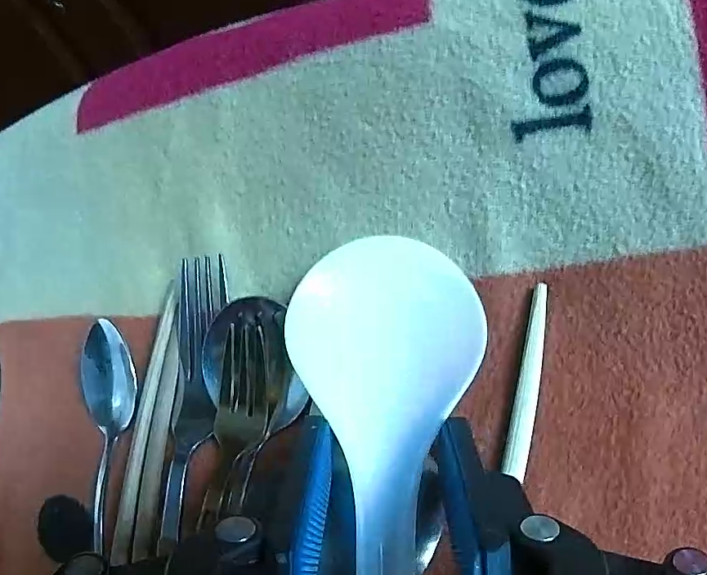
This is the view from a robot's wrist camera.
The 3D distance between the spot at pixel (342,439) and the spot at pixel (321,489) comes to one inch.
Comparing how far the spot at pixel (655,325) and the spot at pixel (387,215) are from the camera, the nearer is the spot at pixel (655,325).
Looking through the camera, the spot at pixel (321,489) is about four inches away.
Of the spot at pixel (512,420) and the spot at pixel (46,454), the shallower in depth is the spot at pixel (512,420).
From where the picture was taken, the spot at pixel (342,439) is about five inches away.
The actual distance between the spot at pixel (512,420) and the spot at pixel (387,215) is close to three inches.
